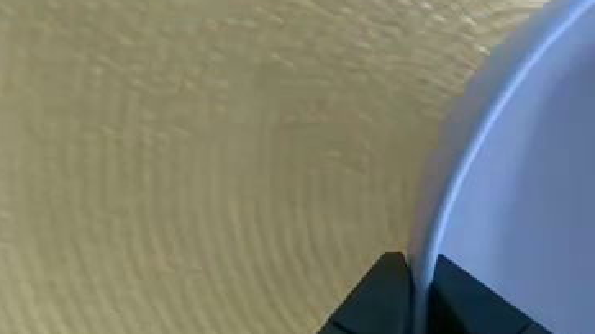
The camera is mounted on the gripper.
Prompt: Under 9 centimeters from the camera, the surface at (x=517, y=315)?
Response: Yes

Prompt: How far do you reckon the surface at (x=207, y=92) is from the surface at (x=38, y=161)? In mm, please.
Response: 53

